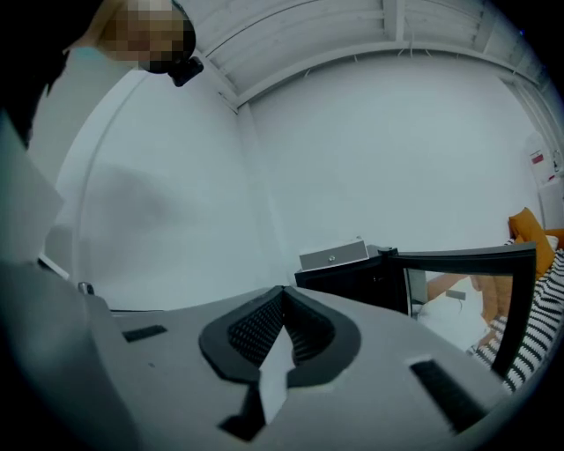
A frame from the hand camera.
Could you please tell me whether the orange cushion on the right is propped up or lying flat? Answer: The orange cushion is propped up.
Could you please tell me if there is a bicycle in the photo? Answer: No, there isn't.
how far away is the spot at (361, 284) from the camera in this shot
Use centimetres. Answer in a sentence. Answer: Along the camera's viewing axis, the spot at (361, 284) is 42.3 centimetres out.
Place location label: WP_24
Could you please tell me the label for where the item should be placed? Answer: WP_24
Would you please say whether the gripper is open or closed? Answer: The gripper appears to be closed, with its fingertips together.
